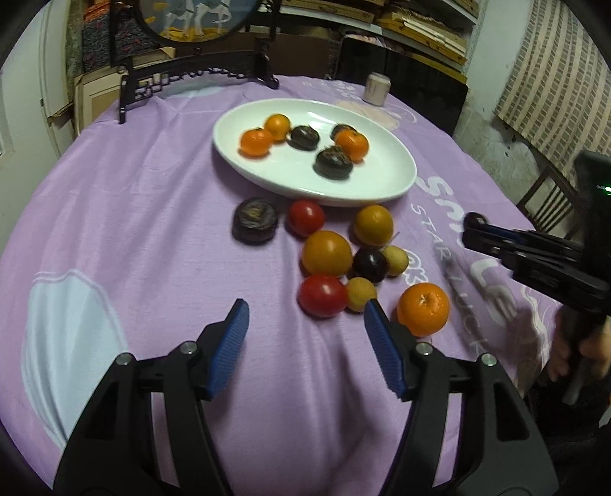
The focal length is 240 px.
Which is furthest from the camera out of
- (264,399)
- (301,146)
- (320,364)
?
(301,146)

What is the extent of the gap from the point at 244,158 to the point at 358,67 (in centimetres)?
114.8

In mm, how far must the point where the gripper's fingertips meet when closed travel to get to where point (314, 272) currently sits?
35

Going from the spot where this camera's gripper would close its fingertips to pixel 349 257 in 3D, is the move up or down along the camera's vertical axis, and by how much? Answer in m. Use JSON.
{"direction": "up", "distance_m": 0.024}

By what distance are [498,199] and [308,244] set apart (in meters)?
0.425

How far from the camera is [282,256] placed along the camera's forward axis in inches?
7.22

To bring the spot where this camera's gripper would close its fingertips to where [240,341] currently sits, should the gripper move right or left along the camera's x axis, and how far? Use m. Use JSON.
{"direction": "left", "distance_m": 0.031}

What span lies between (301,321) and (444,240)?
0.623ft

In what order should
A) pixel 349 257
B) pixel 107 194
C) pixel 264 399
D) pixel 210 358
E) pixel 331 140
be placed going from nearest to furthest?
pixel 210 358 → pixel 264 399 → pixel 349 257 → pixel 107 194 → pixel 331 140

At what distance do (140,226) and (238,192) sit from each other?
3.98 inches

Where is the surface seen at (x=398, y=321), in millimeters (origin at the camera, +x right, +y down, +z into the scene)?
(71, 61, 163)

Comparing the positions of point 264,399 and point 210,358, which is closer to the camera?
point 210,358

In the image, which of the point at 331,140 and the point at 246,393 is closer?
the point at 246,393

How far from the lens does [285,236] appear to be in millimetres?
196

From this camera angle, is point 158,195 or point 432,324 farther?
point 158,195

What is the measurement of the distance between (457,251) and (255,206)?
0.222 meters

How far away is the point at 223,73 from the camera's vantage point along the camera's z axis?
443mm

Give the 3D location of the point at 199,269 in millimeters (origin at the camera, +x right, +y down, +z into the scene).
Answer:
(-78, 20, 159)

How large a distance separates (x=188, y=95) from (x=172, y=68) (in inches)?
3.26

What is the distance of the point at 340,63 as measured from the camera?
0.940 meters

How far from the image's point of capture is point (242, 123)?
0.918 feet

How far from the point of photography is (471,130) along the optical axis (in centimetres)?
123.5

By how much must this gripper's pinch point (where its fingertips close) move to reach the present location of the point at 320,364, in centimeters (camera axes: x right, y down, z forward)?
(1.0, 4.2, 0.3)

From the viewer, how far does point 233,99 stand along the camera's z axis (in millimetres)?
399

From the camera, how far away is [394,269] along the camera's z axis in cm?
17.9

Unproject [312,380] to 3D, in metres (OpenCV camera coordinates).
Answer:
(0.004, 0.084, 0.126)

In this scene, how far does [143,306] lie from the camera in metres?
0.129
